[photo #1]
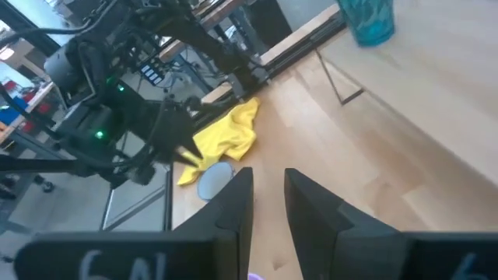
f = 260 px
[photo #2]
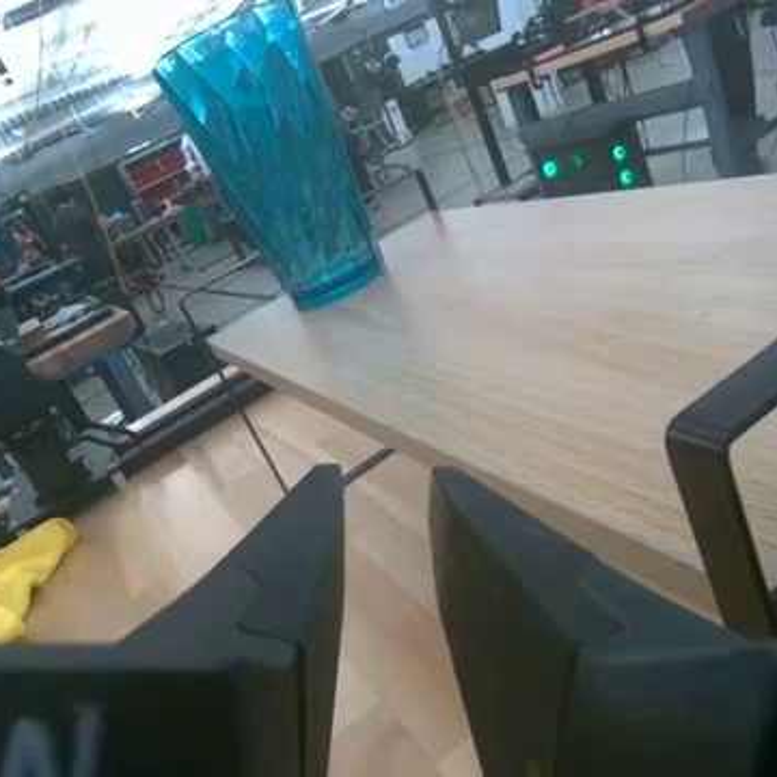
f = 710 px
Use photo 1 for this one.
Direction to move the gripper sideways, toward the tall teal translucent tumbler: right.
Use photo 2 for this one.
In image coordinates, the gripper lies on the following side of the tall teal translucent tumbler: right.
